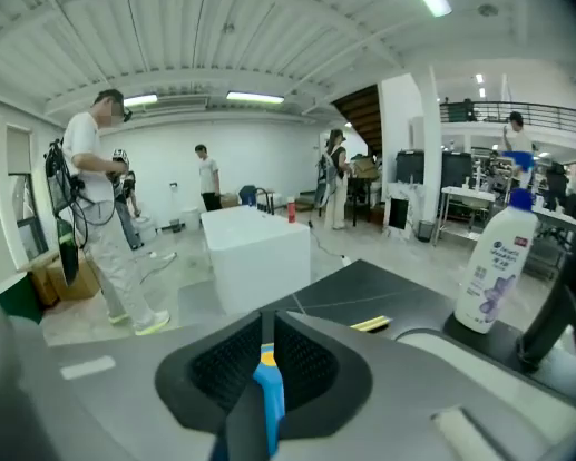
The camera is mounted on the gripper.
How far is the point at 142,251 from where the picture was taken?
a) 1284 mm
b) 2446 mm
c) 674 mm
b)
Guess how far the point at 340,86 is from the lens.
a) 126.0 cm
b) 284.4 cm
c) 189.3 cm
b)
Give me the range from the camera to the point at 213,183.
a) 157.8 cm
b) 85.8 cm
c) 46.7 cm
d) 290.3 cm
d)
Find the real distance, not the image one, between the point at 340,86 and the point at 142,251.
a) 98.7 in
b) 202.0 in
b)
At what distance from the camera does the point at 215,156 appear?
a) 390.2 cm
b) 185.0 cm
a)
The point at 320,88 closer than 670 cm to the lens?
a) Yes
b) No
a)
